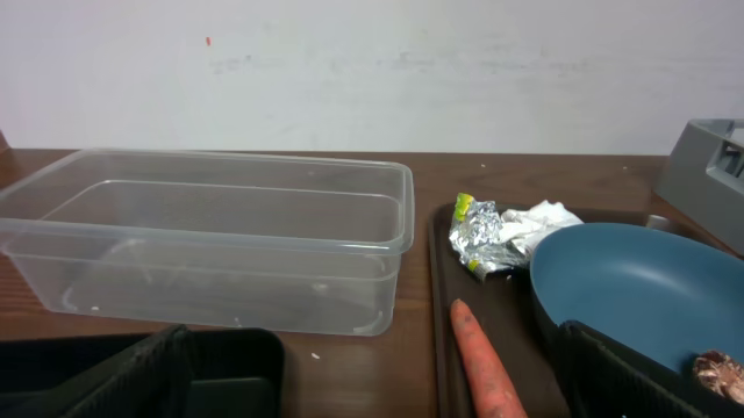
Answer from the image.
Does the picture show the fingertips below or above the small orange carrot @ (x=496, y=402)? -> The fingertips appear above the small orange carrot @ (x=496, y=402) in the picture.
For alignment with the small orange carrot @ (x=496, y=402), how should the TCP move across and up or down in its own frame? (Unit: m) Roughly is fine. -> Go 0.08m right and 0.13m down.
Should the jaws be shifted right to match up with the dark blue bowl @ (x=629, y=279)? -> Yep
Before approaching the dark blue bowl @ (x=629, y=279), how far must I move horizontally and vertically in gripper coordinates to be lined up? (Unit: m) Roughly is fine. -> Move 0.24m right and 0.14m down.
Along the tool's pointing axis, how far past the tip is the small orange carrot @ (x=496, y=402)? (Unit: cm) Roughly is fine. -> Estimated 8cm.
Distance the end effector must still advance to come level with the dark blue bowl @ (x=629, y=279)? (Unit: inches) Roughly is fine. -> That'd be 9in.
